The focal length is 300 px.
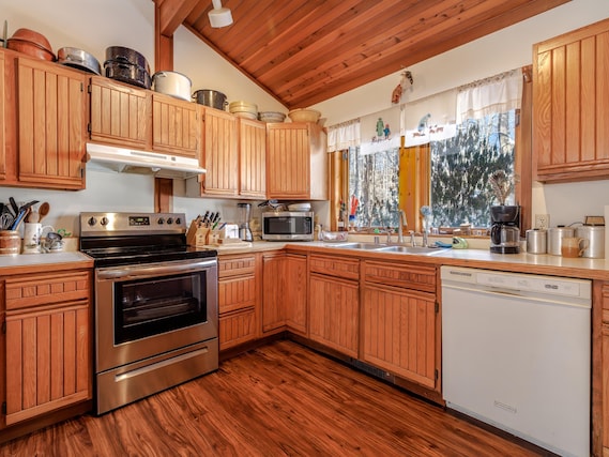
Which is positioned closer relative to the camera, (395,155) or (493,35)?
(493,35)

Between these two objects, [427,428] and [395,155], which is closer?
[427,428]

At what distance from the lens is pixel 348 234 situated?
3.32 meters

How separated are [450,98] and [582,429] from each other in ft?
7.45

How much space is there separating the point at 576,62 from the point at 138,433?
127 inches

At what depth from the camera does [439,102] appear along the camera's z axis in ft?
8.45

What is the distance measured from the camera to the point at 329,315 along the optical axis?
2.57m

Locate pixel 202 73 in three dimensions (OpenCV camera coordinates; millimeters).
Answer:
(-1079, -1644, 3174)

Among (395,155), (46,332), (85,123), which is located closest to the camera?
(46,332)

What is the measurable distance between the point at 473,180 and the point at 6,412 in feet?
11.1

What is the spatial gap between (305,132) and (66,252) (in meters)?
2.43

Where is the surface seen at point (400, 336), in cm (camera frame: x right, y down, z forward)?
(66, 74, 208)

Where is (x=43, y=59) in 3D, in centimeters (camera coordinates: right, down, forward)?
(-174, -113, 198)

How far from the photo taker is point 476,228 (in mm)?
2445

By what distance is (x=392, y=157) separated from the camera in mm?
3039

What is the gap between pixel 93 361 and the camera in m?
1.85

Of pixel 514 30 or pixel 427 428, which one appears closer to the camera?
pixel 427 428

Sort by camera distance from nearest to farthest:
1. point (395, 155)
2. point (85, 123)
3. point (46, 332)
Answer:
point (46, 332), point (85, 123), point (395, 155)

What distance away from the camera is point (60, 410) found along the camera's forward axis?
5.78ft

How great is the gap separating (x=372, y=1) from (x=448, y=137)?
1.20m

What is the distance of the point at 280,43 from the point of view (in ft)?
9.74

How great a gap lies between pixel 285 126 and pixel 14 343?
2781 millimetres

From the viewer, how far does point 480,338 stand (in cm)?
174
